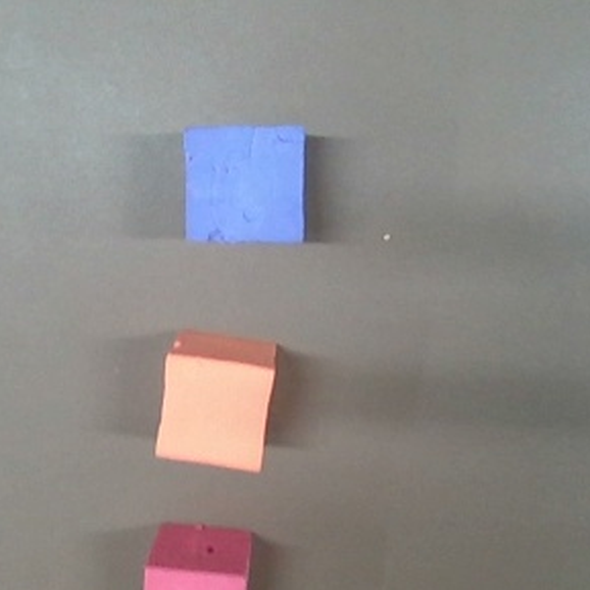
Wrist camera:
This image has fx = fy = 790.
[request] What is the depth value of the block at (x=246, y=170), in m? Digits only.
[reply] 0.407
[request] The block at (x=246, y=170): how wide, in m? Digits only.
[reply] 0.060
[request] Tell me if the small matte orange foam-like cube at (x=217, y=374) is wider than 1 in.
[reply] Yes.
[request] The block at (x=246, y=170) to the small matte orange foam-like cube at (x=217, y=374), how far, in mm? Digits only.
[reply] 109
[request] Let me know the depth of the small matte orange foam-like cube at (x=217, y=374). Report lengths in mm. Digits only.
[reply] 429
